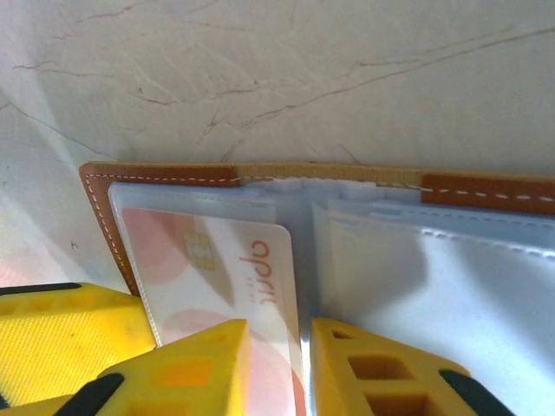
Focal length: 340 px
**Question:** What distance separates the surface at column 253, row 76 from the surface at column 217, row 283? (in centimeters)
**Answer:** 5.6

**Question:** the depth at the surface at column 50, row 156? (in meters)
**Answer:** 0.127

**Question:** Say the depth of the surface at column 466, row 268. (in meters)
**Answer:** 0.065

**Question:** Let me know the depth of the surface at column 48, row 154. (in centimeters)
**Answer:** 12.7

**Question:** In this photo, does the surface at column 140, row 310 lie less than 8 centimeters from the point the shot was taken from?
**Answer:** No.

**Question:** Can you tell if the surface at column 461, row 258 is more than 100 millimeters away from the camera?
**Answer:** No.

